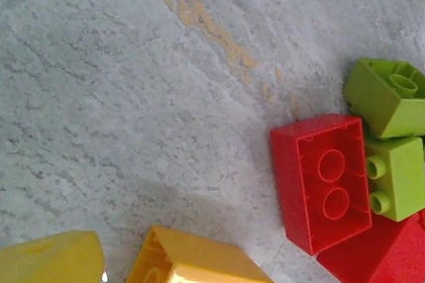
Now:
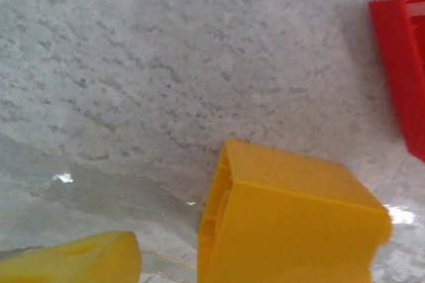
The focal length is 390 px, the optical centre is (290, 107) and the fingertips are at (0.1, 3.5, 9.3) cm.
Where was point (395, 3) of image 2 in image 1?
[290, 138]
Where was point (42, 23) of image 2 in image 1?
[15, 124]
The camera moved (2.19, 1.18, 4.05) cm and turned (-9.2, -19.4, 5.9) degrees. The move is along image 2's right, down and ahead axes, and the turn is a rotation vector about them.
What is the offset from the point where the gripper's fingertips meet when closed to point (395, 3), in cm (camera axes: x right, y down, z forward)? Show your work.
In image 1: (290, 138)
Lens distortion: small
Without the rotation = (290, 138) rotated by (9.2, 19.4, -5.9) degrees = (428, 67)
Shift in y = 67 - 3 = 64 px
Pixels from centre = 67 - 107 = -40 px
Depth = (focal length × move down - pixels from centre × move ahead) / shift = (390 × 1.18 - (-40) × 4.05) / 64 = (460.2 - (-162)) / 64 = 622.2 / 64 = 9.7 cm
Right of the camera = (x - centre x) × depth / focal length = (395 - 290) × 9.7 / 390 = 2.6 cm
Down from the camera = (y - centre y) × depth / focal length = (3 - 107) × 9.7 / 390 = -2.6 cm
Offset = (right, down, depth) - fingertips = (2.6, -2.6, 9.7) - (0.1, 3.5, 9.3) = (2.5, -6.1, 0.4) cm
Is that point where the fingertips would close? no
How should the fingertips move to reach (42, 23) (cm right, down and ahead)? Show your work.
In image 1: (15, 124)
Lens distortion: small
Without the rotation = (15, 124) rotated by (9.2, 19.4, -5.9) degrees = (179, 81)
Shift in x = 179 - 42 = 137 px
Pixels from centre = 179 - 290 = -111 px
Depth = (focal length × move right - pixels from centre × move ahead) / shift = (390 × 2.19 - (-111) × 4.05) / 137 = (854.1 - (-449.55)) / 137 = 1303.65 / 137 = 9.5 cm
Right of the camera = (x - centre x) × depth / focal length = (42 - 290) × 9.5 / 390 = -6.0 cm
Down from the camera = (y - centre y) × depth / focal length = (23 - 107) × 9.5 / 390 = -2.0 cm
Offset = (right, down, depth) - fingertips = (-6.0, -2.0, 9.5) - (0.1, 3.5, 9.3) = (-6.1, -5.5, 0.2) cm
Is that point where the fingertips would close? no
